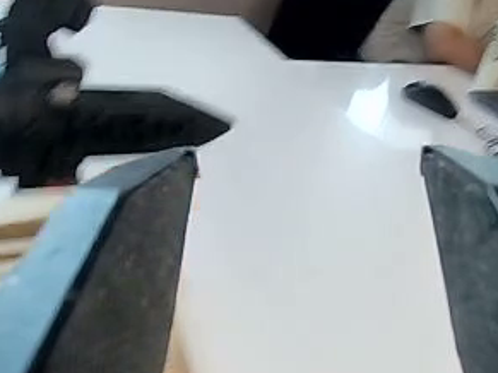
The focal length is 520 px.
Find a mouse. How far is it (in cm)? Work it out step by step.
Location: (423, 93)
Edge pixels: (408, 86), (457, 110)
Apparent span = sqrt((457 - 408)**2 + (110 - 86)**2) = 55 px
True span ~ 8.4 cm
Depth = focal length * true span / apparent span = 520 * 8.4 / 55 = 79.4 cm
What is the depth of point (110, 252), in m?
0.068
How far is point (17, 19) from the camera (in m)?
0.249
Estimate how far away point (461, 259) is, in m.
0.084
